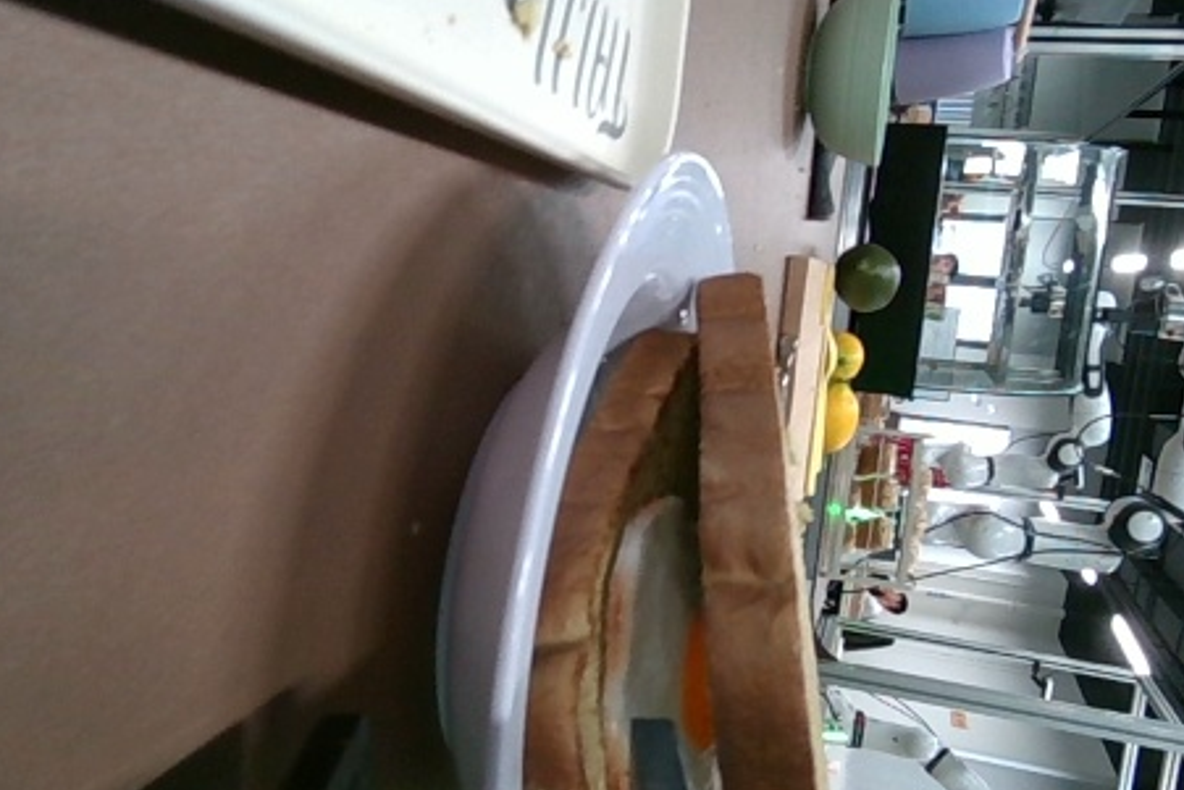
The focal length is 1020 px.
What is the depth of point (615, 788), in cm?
21.4
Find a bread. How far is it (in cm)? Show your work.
Position in the image: (767, 702)
Opposite edges: (704, 591), (803, 581)
Size in pixels = sqrt((803 - 704)**2 + (591 - 581)**2) = 100 px
True size ~ 2.0 cm
Distance = focal length * true size / size in pixels = 1020 * 2.0 / 100 = 20.4 cm
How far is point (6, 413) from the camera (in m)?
0.104
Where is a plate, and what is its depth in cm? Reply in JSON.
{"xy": [481, 581], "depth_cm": 18.4}
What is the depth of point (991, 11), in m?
0.963
